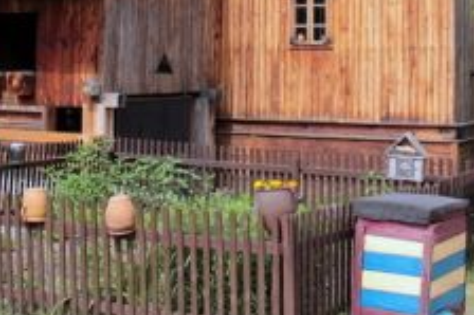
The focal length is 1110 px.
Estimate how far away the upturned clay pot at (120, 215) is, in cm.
947.7
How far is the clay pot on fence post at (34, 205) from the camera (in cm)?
1004.7
